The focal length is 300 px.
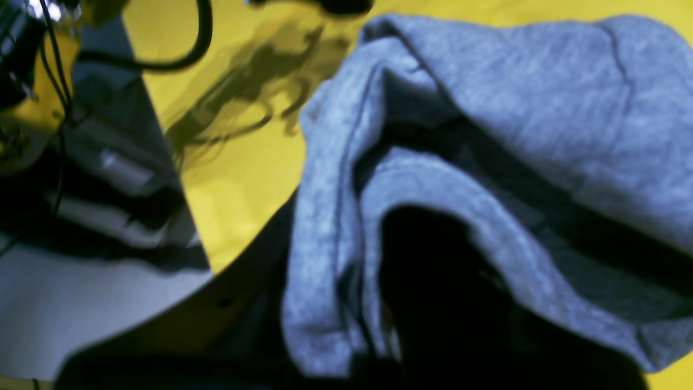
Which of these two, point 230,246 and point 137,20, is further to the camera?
point 137,20

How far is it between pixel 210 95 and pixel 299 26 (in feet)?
0.457

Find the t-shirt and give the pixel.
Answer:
(487,108)

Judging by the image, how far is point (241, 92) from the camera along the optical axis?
0.352 m

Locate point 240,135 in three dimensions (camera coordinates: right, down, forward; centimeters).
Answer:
(-11.5, -6.5, 32.7)

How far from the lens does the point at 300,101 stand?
32.8 centimetres

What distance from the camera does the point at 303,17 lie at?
38.1 centimetres

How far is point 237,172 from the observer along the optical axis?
30.9 cm

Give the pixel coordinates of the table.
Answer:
(241, 190)

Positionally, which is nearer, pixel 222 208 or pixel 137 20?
pixel 222 208

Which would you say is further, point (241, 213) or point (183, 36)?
point (183, 36)

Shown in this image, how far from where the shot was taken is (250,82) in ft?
1.166

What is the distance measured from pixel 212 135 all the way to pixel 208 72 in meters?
0.102

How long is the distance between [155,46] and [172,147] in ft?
0.646

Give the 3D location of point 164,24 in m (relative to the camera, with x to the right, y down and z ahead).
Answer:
(-0.273, -0.255, 0.448)

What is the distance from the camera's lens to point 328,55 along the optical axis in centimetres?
34.5

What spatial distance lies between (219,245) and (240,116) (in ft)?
0.476

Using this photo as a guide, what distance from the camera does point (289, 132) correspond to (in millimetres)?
313

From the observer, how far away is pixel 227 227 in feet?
0.940
